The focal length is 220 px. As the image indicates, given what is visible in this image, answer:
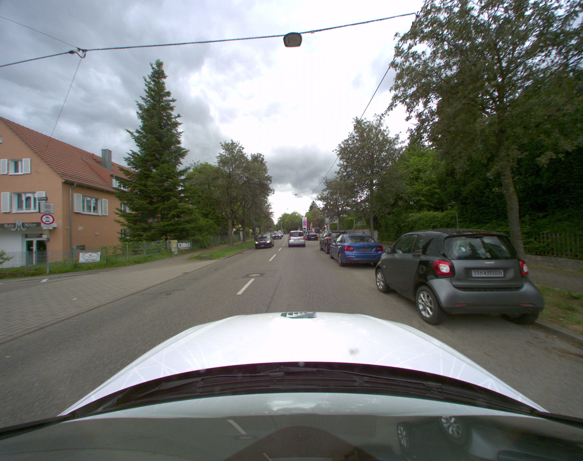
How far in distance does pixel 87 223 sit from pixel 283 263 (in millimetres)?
20940

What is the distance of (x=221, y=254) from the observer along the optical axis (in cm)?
1510

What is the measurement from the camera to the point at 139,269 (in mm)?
10839

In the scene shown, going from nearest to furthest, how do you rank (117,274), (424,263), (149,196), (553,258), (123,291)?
(424,263) → (123,291) → (553,258) → (117,274) → (149,196)

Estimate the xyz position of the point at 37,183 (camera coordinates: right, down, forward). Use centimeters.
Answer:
(-2116, -370, 1787)

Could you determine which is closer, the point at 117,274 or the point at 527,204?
the point at 527,204

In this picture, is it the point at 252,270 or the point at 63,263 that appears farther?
the point at 63,263

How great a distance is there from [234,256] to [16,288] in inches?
380

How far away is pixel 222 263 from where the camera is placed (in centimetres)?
1172

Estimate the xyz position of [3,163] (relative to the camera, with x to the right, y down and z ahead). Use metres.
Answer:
(-23.87, -5.24, 17.82)

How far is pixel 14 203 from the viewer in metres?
17.8

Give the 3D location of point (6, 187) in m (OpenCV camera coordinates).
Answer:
(-23.60, -3.40, 17.82)

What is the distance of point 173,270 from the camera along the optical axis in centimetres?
1021

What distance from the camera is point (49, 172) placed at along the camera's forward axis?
17.9 m

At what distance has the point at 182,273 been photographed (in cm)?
932

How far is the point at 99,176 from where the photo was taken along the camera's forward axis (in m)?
22.8

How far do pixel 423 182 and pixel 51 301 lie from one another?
2070 centimetres

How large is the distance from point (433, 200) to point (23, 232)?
33235 mm

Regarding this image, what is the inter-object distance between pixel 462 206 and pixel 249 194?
1680 cm

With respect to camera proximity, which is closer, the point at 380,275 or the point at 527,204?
the point at 380,275

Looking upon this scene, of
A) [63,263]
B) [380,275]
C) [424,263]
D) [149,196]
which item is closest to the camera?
[424,263]

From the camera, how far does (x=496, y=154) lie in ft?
16.8

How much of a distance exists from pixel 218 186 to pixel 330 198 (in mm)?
12367
